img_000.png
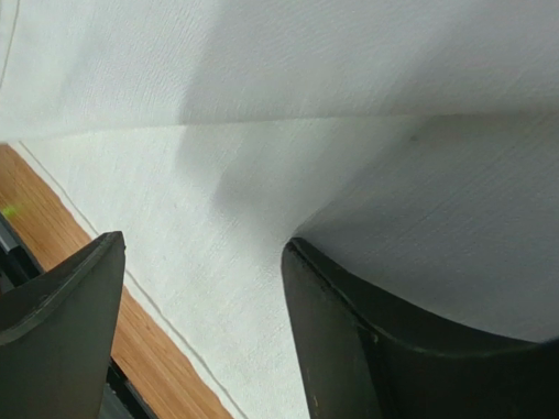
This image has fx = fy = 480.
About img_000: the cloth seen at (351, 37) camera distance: 4.1 in.
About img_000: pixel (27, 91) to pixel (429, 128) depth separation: 4.0 in.
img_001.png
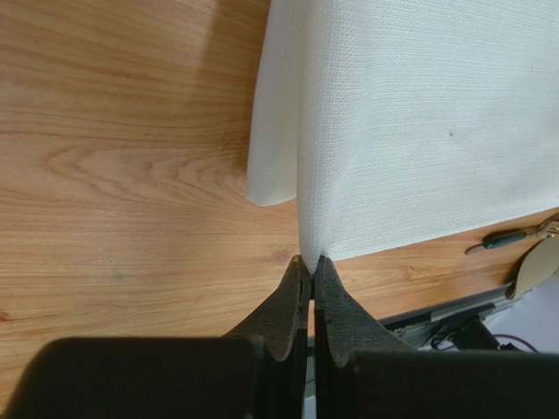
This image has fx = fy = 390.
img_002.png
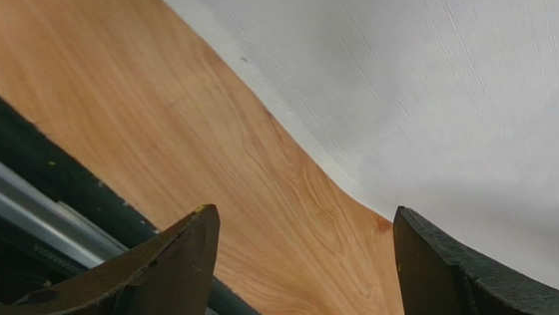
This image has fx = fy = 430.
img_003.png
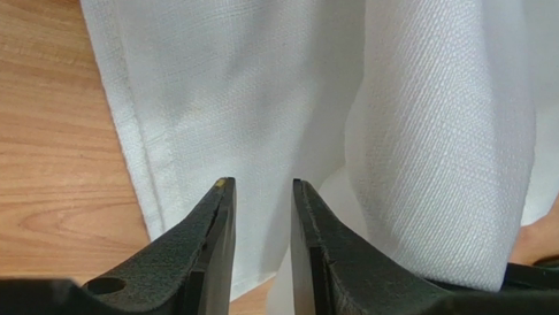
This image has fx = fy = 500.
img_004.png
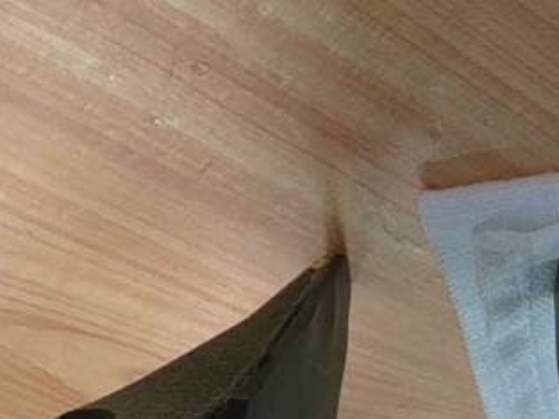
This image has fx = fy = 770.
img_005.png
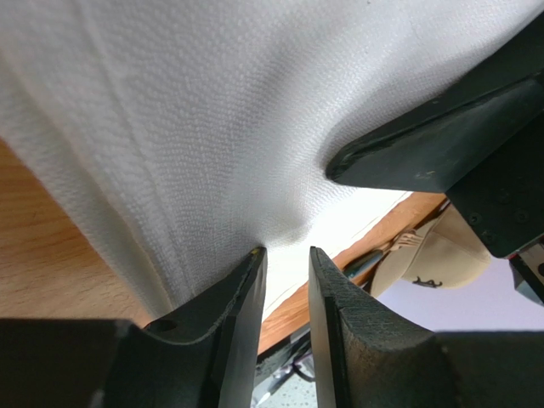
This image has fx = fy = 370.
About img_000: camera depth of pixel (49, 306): 3.3 in.
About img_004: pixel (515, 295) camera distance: 5.7 in.
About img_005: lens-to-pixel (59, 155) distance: 2.4 in.
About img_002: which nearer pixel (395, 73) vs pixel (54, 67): Pixel (54, 67).
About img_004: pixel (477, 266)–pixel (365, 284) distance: 1.0 in.
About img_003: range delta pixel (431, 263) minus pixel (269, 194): -3.5 in.
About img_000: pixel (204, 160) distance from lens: 6.1 in.
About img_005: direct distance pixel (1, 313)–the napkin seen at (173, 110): 2.2 in.
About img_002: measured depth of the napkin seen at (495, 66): 8.0 in.
